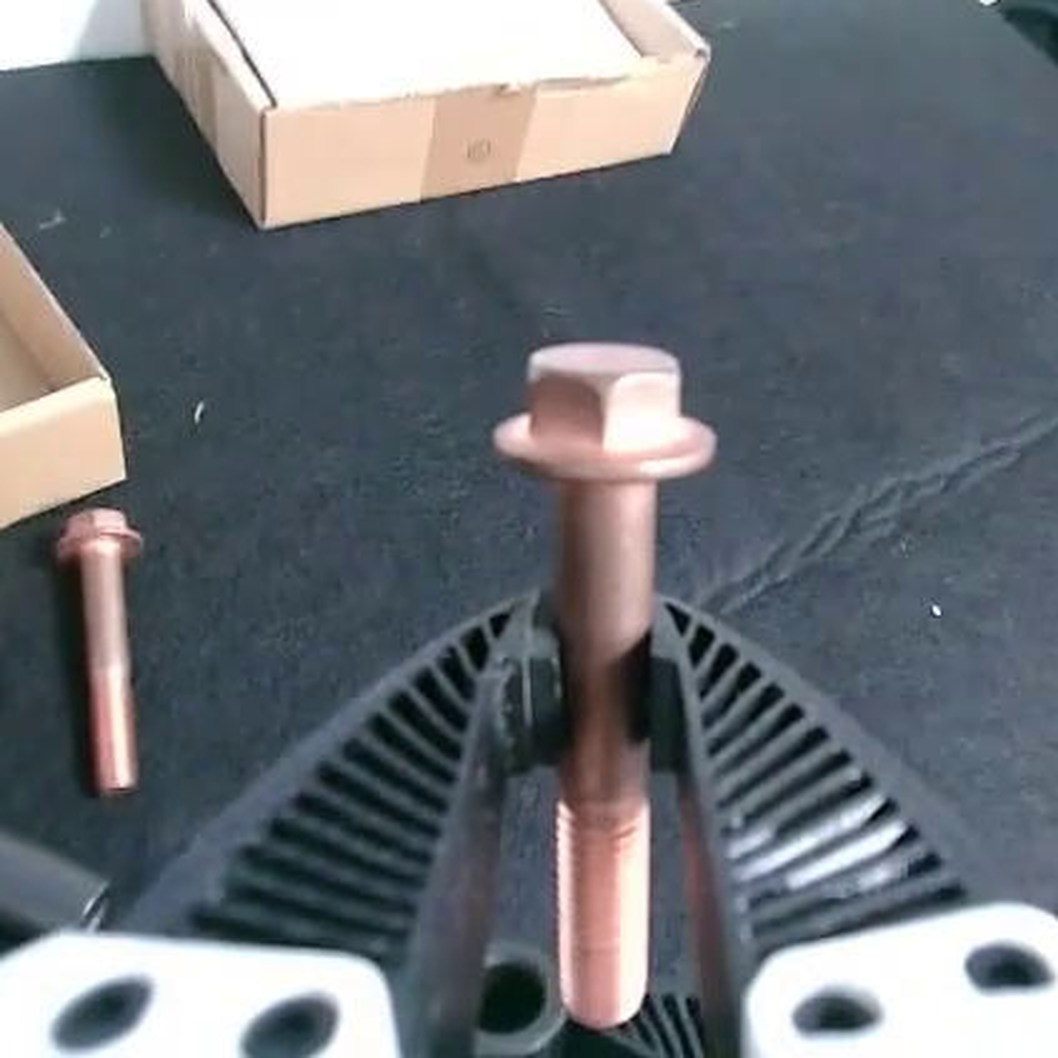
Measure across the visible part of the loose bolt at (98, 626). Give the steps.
True size ≈ 6.7 cm
Opposite edges: (98, 508), (98, 791)
Apparent size = 791 − 508 = 283 px
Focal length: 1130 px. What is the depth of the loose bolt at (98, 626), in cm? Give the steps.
Distance from the camera = focal length × true size / apparent size = 1130 × 6.7 / 283 = 26.8 cm
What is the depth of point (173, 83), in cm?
38.9
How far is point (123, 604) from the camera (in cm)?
27.4
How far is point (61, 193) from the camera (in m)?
0.348
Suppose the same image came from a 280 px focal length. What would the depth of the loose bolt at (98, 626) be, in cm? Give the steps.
Distance from the camera = focal length × true size / apparent size = 280 × 6.7 / 283 = 6.6 cm
